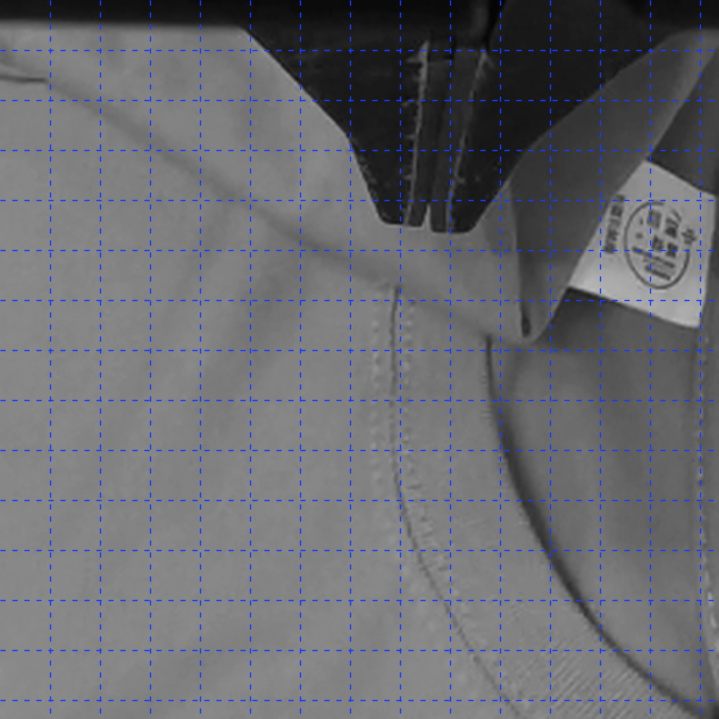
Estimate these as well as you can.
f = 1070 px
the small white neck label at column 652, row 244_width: 20 mm
